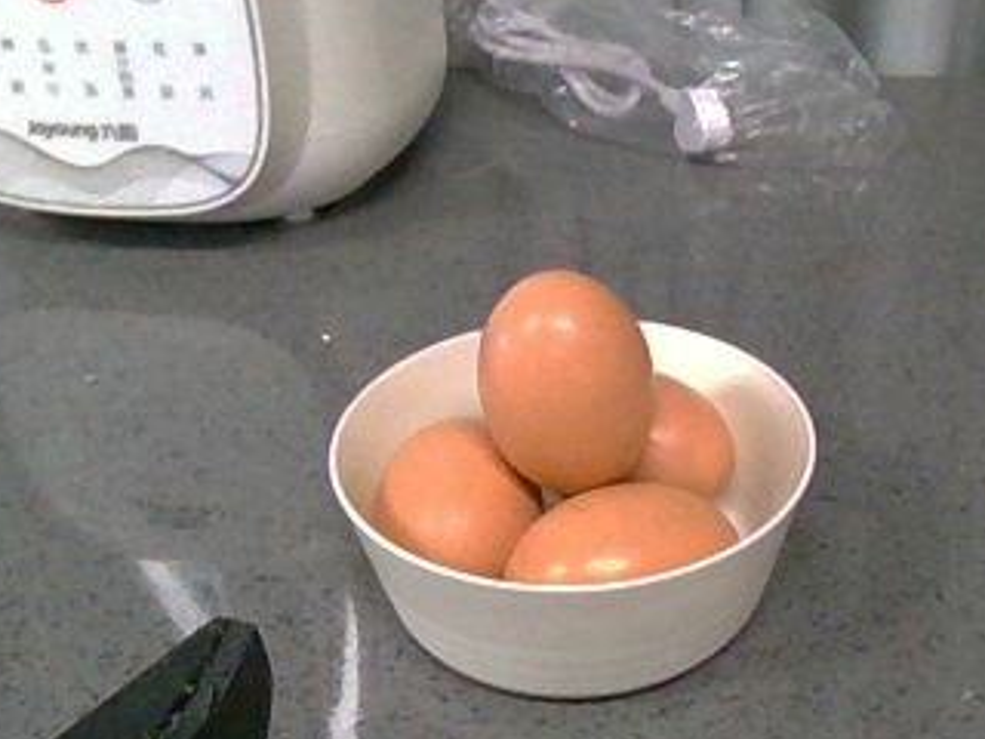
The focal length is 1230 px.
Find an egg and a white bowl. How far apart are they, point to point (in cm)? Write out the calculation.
Egg: pixel (561, 355), depth ≈ 28.3 cm
White bowl: pixel (521, 638), depth ≈ 27.1 cm
Offset across the image ≈ 6.3 cm
Depth offset = 28.3 − 27.1 = 1.2 cm
Straight-line distance = √(offset across the image² + depth offset²) = √(6.3² + 1.2²) = 6.4 cm
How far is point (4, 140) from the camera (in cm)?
47.6
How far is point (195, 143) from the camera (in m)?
0.467
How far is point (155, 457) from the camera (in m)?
0.376
